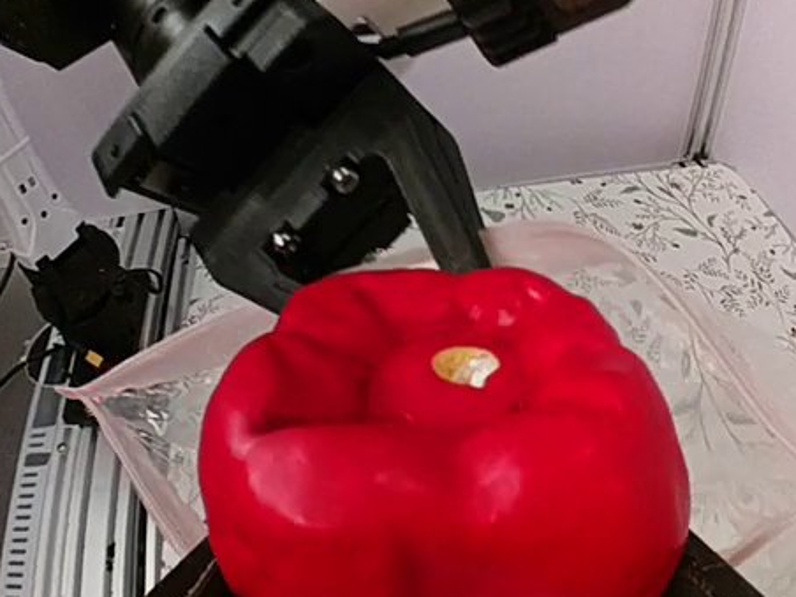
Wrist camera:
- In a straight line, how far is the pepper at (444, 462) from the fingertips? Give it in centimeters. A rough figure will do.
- approx 4cm
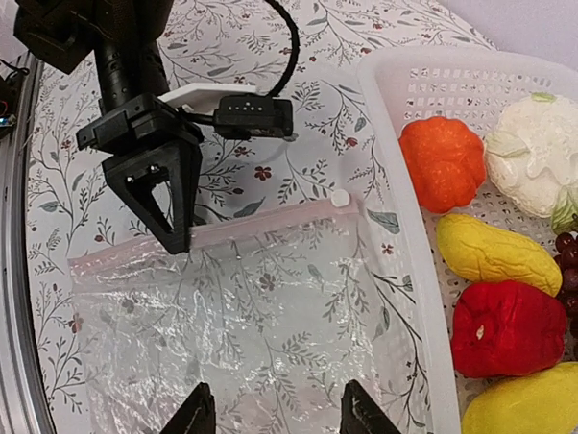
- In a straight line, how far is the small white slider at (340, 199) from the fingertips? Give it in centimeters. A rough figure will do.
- approx 21cm
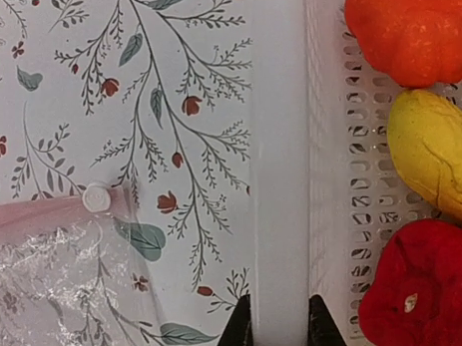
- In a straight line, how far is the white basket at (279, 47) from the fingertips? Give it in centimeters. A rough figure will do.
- approx 7cm
